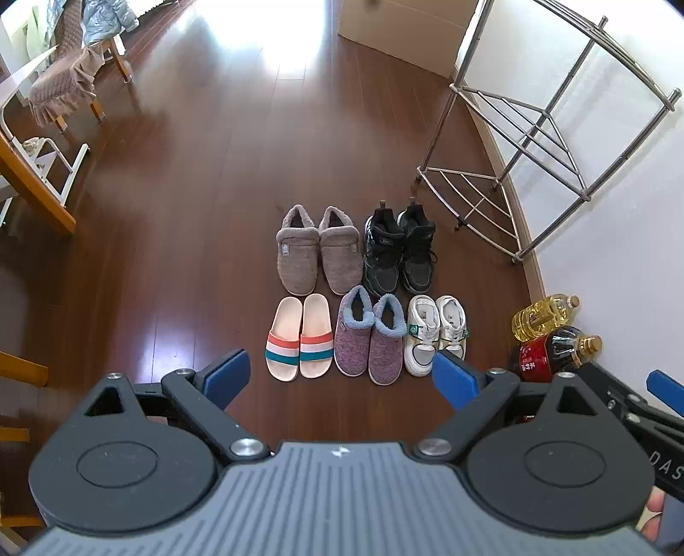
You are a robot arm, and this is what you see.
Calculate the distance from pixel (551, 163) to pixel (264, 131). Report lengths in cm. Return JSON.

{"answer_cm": 110.3}

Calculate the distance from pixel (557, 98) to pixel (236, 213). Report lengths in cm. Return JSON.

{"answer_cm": 114.6}

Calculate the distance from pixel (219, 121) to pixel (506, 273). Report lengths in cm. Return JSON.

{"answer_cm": 133.6}

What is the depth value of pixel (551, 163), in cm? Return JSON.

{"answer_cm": 85.8}

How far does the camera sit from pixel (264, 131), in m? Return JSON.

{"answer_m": 1.182}

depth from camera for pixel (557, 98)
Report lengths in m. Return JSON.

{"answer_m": 0.715}

